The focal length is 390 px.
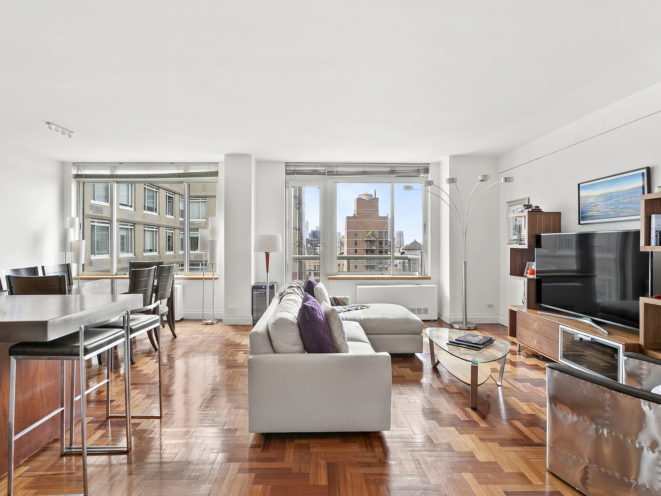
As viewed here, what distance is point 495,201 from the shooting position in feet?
19.7

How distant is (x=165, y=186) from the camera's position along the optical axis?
648 centimetres

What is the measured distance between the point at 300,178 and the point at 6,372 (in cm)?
491

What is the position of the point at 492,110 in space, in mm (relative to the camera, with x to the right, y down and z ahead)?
(1632, -1383, 3922)

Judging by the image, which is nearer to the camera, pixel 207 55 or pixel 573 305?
pixel 207 55

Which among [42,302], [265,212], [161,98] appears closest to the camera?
[42,302]

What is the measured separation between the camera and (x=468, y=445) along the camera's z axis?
241 centimetres

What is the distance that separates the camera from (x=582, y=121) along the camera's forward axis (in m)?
4.19

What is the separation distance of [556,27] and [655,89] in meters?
1.64

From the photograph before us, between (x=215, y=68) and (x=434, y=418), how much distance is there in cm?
304

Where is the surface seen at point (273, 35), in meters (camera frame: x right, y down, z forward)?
(-0.36, -1.35, 2.45)

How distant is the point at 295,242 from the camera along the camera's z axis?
6.49m

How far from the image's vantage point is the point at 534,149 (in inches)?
199

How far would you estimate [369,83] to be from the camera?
321cm

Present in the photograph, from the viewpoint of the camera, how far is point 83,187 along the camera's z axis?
633 cm

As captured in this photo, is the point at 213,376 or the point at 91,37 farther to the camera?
the point at 213,376

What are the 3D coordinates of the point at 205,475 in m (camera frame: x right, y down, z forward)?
(-0.68, 1.23, 2.07)

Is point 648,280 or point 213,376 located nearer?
point 648,280

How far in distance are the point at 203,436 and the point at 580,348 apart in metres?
3.24

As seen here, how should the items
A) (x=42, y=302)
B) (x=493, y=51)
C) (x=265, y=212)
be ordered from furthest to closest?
(x=265, y=212) → (x=493, y=51) → (x=42, y=302)

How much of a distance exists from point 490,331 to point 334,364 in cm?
374

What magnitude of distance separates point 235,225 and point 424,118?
125 inches

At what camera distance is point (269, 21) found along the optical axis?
2.29 metres
